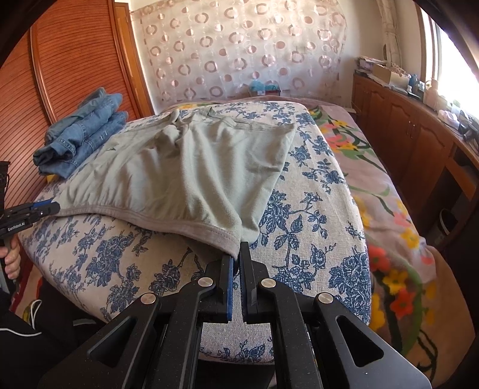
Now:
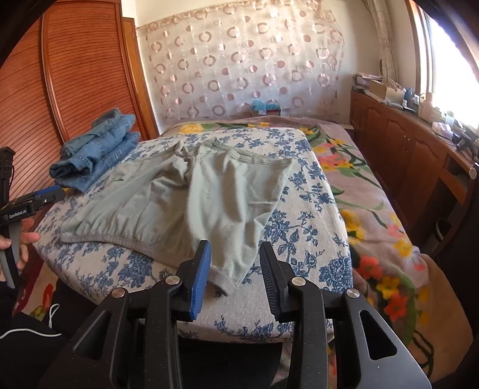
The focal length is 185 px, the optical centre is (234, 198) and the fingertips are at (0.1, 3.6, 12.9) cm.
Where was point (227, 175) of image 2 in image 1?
[223, 143]
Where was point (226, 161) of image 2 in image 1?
[221, 129]
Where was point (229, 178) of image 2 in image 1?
[225, 145]
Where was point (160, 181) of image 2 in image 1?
[151, 149]
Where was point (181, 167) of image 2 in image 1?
[171, 133]
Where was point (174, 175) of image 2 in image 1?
[165, 142]
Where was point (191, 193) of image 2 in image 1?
[183, 158]
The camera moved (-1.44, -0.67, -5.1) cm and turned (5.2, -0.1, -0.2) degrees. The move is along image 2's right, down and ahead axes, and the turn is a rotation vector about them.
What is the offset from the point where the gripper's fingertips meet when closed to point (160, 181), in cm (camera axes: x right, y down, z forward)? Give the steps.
In image 1: (151, 149)
Lens distortion: too large to triangulate
Estimated depth ≈ 30.4 cm
Right of the camera ≈ -12.9 cm
Down from the camera ≈ -3.0 cm
From the fingertips = (right, down, depth) − fingertips = (-12.9, -3.0, 30.4) − (0.1, 3.6, 12.9) = (-13.0, -6.6, 17.5) cm
Between the fingers? no
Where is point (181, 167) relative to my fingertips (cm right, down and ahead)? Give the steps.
In image 1: (171, 133)
Lens distortion: too large to triangulate
Estimated depth ≈ 33.2 cm
Right of the camera ≈ -9.9 cm
Down from the camera ≈ -5.8 cm
From the fingertips = (right, down, depth) − fingertips = (-9.9, -5.8, 33.2) − (0.1, 3.6, 12.9) = (-10.0, -9.4, 20.3) cm
Between the fingers? no
